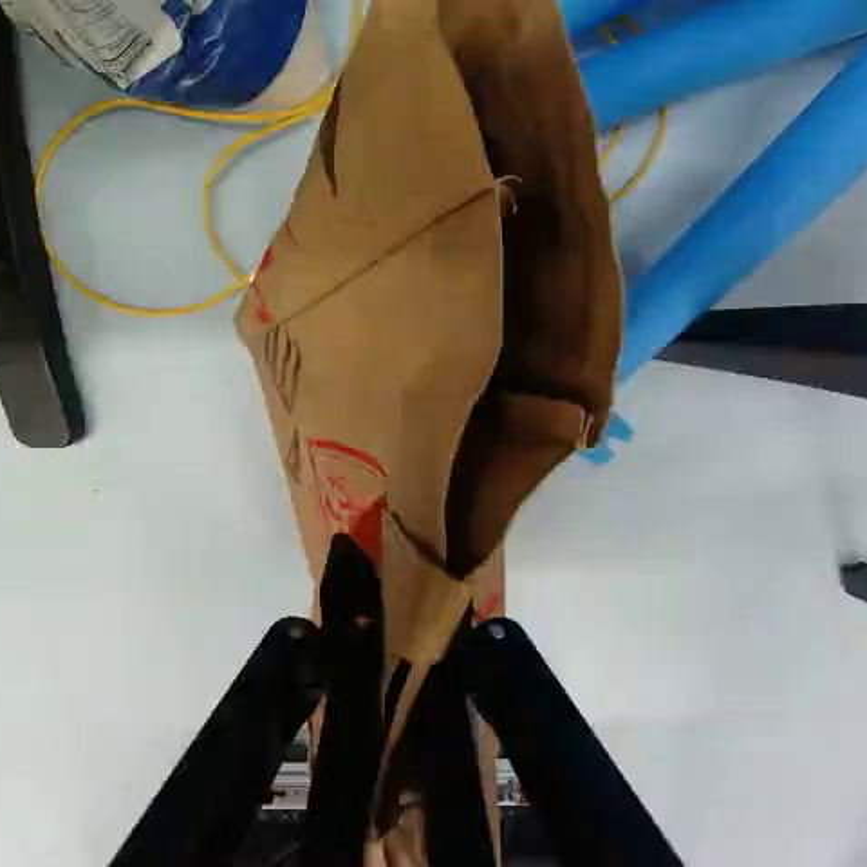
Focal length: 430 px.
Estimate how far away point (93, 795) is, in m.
0.654
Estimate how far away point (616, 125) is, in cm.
41.7
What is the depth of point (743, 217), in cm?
30.5
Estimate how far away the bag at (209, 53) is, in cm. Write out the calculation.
True span ≈ 21.5 cm
Opposite edges: (56, 53), (326, 53)
Apparent span = 326 − 56 = 270 px
Depth = focal length × true span ÷ apparent span = 430 × 21.5 ÷ 270 = 34.2 cm
